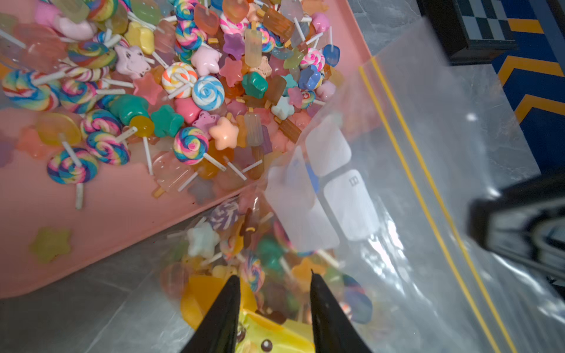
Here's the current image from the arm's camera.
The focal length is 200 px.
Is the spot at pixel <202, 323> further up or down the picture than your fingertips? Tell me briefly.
The spot at pixel <202, 323> is further down in the picture.

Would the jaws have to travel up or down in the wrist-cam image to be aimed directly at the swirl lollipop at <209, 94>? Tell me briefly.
Camera frame says up.

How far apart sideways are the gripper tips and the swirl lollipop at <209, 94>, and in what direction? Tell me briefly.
Probably 5.5 centimetres to the left.

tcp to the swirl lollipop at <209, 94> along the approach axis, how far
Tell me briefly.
Approximately 11.0 centimetres.

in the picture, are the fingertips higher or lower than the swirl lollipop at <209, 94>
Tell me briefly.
In the picture, the fingertips appear lower than the swirl lollipop at <209, 94>.

